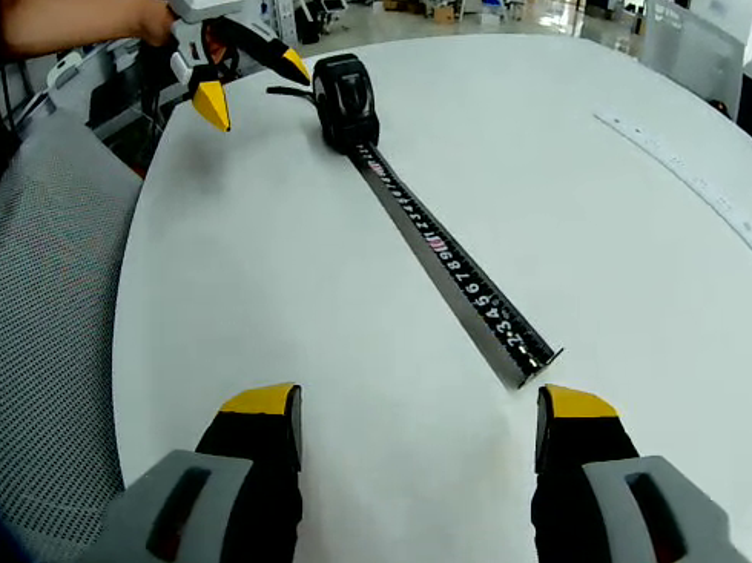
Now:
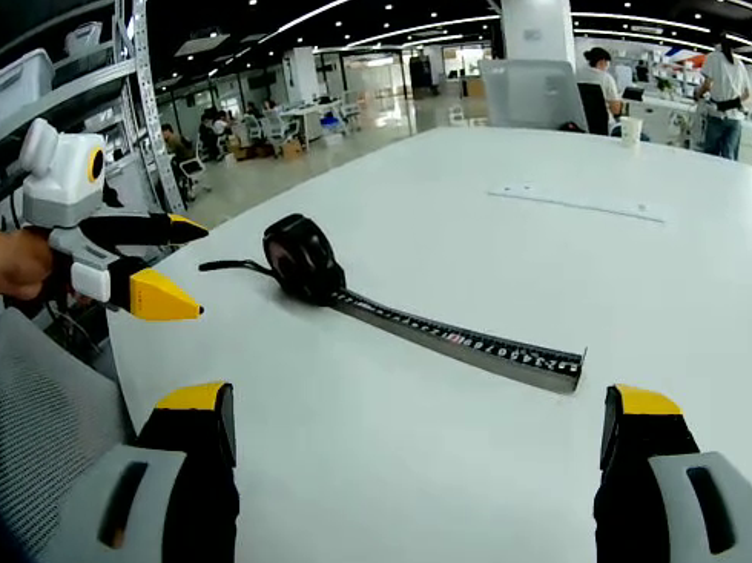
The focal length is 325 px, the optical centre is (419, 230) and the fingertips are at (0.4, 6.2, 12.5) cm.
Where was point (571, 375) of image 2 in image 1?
[525, 368]
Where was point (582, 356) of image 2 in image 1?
[554, 354]
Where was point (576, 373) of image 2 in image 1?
[533, 369]
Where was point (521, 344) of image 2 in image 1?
[499, 293]
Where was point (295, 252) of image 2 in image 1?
[329, 88]
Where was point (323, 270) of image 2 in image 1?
[355, 117]
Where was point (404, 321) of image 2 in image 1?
[402, 199]
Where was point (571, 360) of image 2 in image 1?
[537, 350]
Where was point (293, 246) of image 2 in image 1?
[330, 82]
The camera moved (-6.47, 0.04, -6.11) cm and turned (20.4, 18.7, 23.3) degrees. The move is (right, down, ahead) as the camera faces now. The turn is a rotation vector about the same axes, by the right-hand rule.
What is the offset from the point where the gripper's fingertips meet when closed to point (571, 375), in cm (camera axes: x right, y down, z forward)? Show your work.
Same point in image 1: (525, 368)
Lens distortion: too large to triangulate
Estimated depth ≈ 19.0 cm
Right of the camera ≈ 10.4 cm
Down from the camera ≈ 9.9 cm
Offset = (right, down, depth) − fingertips = (10.4, 9.9, 19.0) − (0.4, 6.2, 12.5) = (10.0, 3.7, 6.5) cm
Between the fingers? no
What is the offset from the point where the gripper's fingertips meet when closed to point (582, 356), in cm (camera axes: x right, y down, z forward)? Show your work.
Same point in image 1: (554, 354)
Lens distortion: too large to triangulate
Estimated depth ≈ 20.1 cm
Right of the camera ≈ 11.7 cm
Down from the camera ≈ 9.1 cm
Offset = (right, down, depth) − fingertips = (11.7, 9.1, 20.1) − (0.4, 6.2, 12.5) = (11.3, 2.9, 7.6) cm
Between the fingers? no
